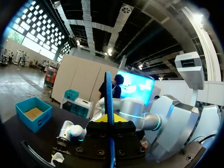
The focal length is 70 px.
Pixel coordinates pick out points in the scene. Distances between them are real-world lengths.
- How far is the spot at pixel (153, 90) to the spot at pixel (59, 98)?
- Somewhere around 11.3 feet.
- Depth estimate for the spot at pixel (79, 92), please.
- 7.1 feet, roughly.
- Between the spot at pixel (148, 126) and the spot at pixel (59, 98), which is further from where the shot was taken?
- That's the spot at pixel (59, 98).
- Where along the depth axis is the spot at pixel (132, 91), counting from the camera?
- Its depth is about 6.0 feet.
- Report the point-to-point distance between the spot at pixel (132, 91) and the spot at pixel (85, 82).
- Estimated: 4.6 feet.
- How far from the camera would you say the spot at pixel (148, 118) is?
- Roughly 1.2 feet.
